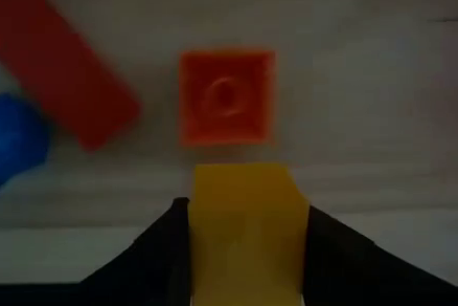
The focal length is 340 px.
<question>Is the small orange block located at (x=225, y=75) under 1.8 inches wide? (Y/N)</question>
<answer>Y</answer>
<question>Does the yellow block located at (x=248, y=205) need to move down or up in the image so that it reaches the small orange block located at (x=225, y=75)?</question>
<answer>up</answer>
